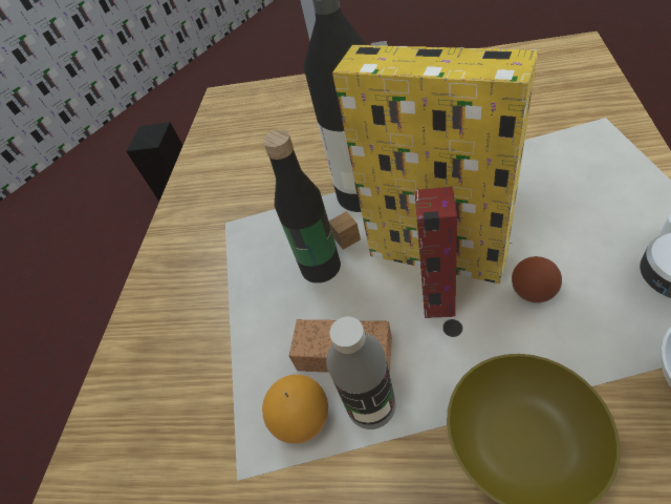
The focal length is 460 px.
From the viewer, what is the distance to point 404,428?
0.513 meters

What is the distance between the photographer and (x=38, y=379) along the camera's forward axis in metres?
1.773

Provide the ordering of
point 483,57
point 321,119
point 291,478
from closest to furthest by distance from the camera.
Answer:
1. point 483,57
2. point 291,478
3. point 321,119

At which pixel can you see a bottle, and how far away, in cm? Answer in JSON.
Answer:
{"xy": [301, 212], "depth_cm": 55.6}

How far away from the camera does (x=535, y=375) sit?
1.644ft

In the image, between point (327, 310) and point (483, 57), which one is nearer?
point (483, 57)

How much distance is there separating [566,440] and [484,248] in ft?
0.730

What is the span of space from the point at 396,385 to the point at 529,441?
0.150 metres

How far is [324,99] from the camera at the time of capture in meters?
0.588

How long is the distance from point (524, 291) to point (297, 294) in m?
0.298

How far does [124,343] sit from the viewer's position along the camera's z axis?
0.660 metres

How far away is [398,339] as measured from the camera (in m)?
0.583

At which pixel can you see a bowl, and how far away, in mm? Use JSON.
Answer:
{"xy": [533, 433], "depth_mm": 482}

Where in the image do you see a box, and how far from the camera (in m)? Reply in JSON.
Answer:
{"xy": [437, 250], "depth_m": 0.489}

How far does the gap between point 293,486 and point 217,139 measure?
2.242 feet

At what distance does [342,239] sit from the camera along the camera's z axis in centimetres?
67.8

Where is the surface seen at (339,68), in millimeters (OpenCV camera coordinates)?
(4, -180, 457)

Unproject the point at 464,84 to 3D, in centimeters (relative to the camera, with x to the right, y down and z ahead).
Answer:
(11.4, -14.7, 40.9)

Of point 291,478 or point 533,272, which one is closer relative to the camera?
point 291,478

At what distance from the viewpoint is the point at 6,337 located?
6.362 feet
